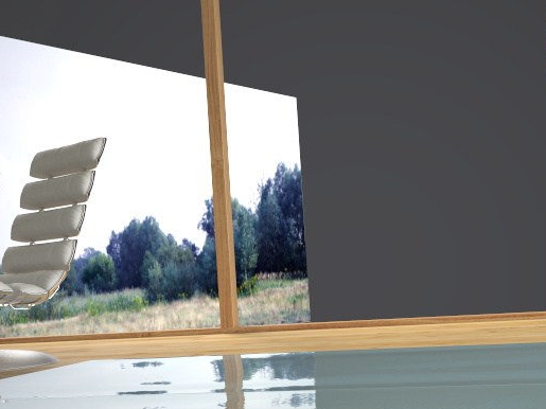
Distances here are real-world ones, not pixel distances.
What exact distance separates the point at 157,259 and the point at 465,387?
3237 millimetres

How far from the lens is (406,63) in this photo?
4.90 meters

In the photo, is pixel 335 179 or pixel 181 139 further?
pixel 181 139

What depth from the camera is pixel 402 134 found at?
4.89 meters

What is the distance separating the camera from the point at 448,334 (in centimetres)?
404

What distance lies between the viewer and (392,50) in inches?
194

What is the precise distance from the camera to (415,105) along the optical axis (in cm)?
487

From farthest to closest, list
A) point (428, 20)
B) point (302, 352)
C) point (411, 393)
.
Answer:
point (428, 20) > point (302, 352) > point (411, 393)

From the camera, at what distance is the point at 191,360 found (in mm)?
3673

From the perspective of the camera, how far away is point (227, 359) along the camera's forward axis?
3.61m

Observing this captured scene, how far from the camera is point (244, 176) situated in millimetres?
5202

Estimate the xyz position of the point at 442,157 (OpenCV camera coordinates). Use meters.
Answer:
(0.88, -0.24, 4.81)

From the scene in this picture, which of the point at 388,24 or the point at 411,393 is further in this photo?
the point at 388,24

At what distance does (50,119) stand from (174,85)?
0.82 meters

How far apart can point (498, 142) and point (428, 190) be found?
43cm

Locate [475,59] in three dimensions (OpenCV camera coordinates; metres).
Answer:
(1.04, -0.74, 4.77)

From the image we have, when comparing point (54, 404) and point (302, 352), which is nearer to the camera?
point (54, 404)

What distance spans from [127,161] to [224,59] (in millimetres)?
812

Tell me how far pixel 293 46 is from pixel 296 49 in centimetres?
3

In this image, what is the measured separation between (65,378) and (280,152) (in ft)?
7.05

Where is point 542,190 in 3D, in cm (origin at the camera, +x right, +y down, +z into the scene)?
(135, -7, 462)

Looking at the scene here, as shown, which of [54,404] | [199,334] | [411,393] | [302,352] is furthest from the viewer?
[199,334]

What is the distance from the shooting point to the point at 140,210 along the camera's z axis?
5425mm
